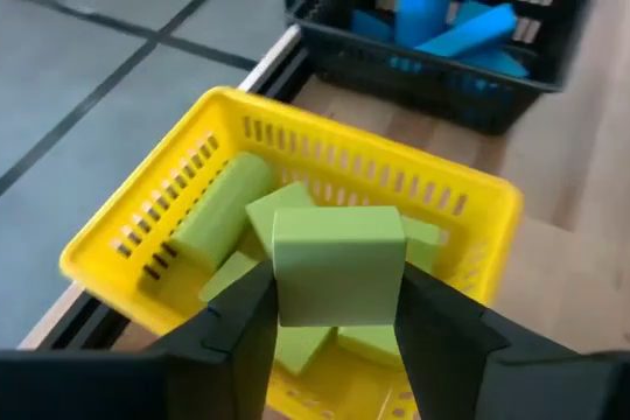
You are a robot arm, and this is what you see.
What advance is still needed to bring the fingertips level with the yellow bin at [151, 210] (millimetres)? 71 millimetres.
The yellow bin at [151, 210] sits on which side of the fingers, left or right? Hmm, left.
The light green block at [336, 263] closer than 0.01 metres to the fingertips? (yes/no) no
